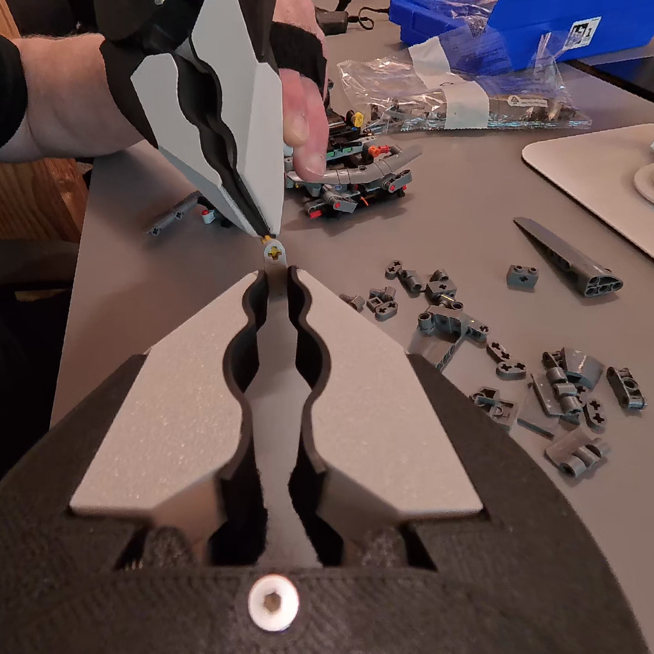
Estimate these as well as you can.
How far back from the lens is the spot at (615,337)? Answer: 26.0 centimetres
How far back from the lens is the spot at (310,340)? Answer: 10.3 centimetres
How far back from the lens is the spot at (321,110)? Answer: 19.7 centimetres
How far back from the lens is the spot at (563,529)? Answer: 6.7 centimetres
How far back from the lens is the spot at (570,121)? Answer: 42.8 centimetres
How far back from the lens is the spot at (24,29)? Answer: 108.9 centimetres
